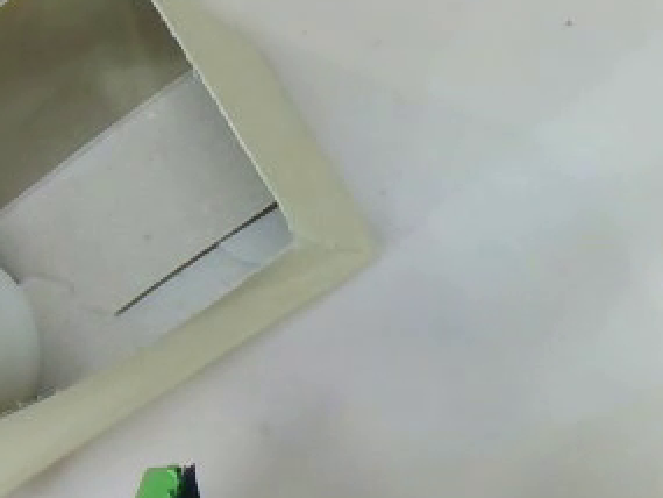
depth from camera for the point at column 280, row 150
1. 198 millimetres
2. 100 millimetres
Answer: 1.
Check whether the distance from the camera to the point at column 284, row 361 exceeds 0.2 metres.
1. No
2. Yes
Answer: 2.
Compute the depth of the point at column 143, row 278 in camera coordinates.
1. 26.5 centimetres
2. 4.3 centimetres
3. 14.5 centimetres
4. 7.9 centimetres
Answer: 1.
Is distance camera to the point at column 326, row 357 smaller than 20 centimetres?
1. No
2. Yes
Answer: 1.
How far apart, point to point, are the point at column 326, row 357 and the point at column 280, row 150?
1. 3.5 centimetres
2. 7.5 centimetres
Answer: 2.
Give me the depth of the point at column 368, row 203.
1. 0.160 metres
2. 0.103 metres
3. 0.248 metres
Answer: 3.
